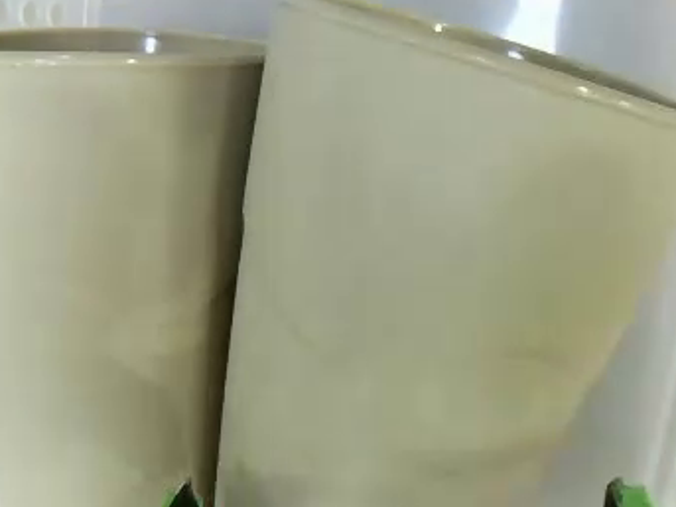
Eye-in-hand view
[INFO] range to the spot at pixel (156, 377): 14.1cm
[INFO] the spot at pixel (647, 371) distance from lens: 18.3cm
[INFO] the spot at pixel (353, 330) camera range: 11.0cm
